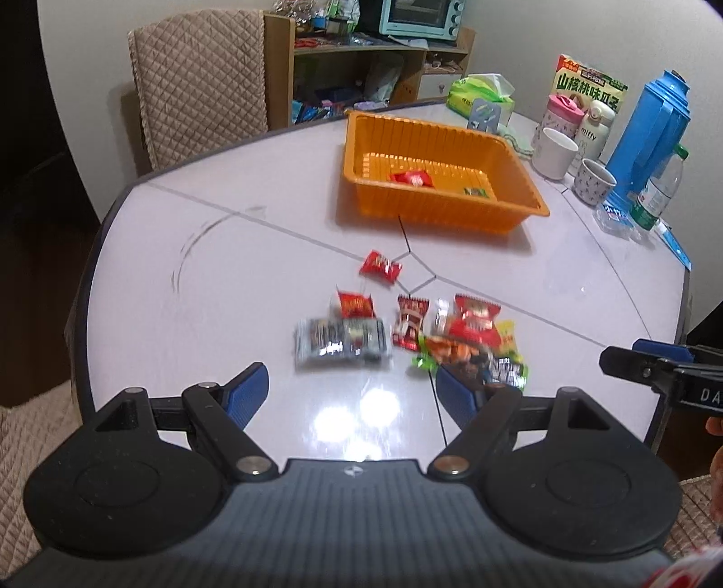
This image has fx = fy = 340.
Measured in 3D, the distance from the surface at (452, 326) to the surface at (602, 140) is 607mm.
Measured in 3D, the distance from the surface at (393, 297) to the surface at (401, 256) is 62mm.
Measured in 3D, the distance from the surface at (166, 178) to the surface at (445, 13) is 1359mm.
From where the picture was taken, the surface at (393, 297) is about 360mm away.
The depth of the surface at (445, 13) exceeds that of the surface at (401, 256) by 661mm.
The surface at (452, 326) has a depth from the camera of 312mm.
Of the surface at (602, 140) and the surface at (166, 178), the one with the larger depth is the surface at (602, 140).
